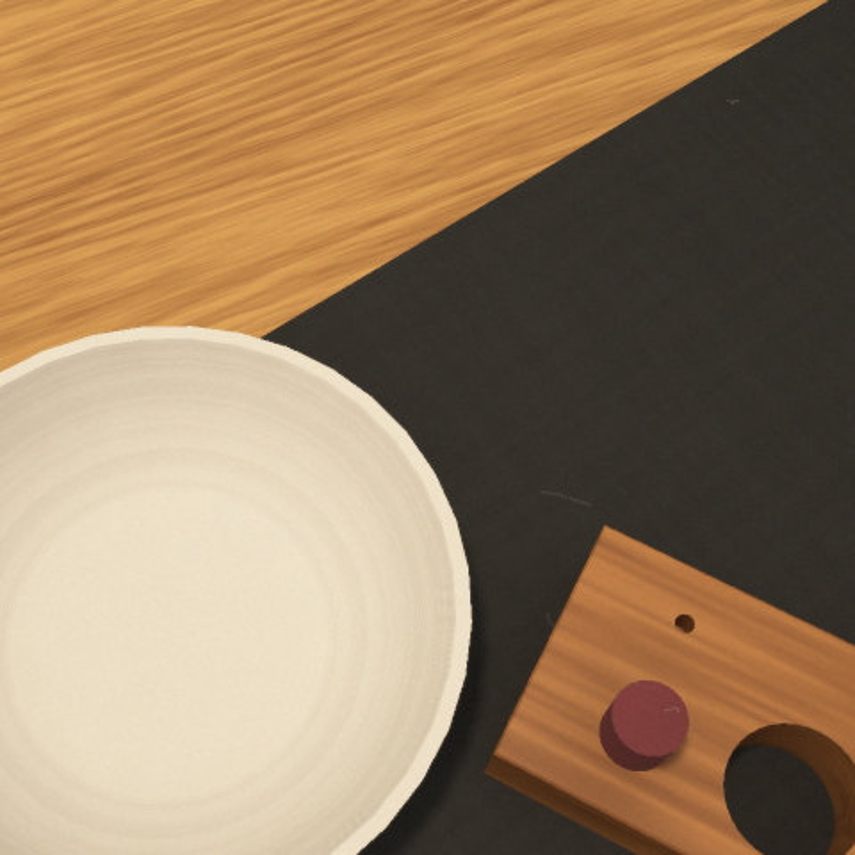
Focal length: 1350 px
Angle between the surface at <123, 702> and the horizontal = 0 deg
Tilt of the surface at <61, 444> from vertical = 46 deg
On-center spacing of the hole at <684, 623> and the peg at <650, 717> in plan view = 2.5 cm
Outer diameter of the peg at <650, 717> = 1.4 cm
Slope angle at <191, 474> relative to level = 24 deg
